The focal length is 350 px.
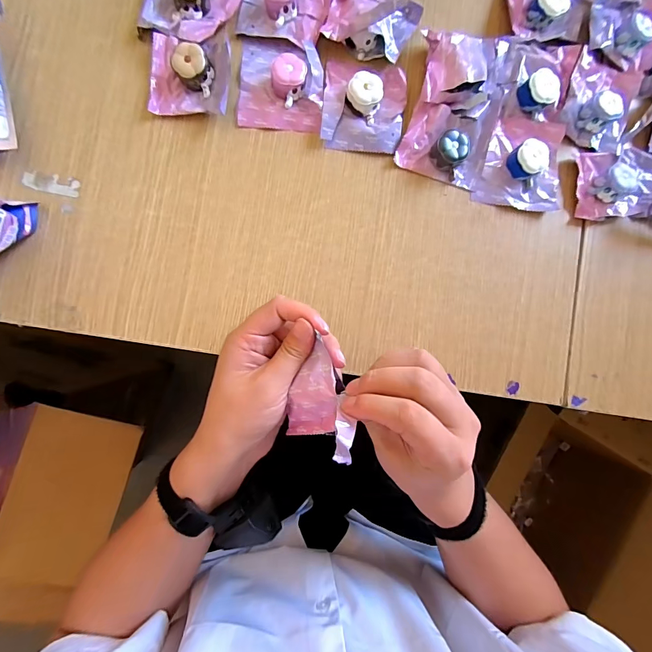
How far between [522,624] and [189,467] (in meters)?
0.35

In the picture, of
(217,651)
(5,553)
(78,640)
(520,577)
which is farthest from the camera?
(5,553)

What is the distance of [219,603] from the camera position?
1.037 ft

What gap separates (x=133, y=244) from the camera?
0.34 m

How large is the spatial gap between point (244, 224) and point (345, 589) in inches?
14.43

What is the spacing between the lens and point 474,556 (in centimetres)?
33.2

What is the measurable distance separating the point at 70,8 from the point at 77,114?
10.4 centimetres

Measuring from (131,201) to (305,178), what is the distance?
0.17 metres

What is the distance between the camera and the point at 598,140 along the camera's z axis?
37.5 centimetres

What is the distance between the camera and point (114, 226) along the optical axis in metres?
0.34

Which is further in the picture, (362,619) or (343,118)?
(343,118)

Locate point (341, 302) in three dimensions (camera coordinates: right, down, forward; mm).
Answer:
(15, -23, 349)

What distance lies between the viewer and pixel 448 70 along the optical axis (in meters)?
0.34

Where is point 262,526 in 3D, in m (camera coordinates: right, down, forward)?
(-0.055, 0.174, 0.305)

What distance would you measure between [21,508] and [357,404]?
2.004ft

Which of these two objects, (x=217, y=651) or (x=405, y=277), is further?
(x=405, y=277)

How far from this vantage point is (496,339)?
35.9cm

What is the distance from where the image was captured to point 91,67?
1.115ft

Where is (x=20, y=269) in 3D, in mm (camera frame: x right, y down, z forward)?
(-288, -53, 330)

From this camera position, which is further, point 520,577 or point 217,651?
point 520,577

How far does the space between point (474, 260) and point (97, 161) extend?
0.39 meters

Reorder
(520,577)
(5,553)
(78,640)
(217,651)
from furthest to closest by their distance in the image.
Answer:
(5,553) → (520,577) → (78,640) → (217,651)

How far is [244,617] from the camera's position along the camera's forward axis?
0.30 m
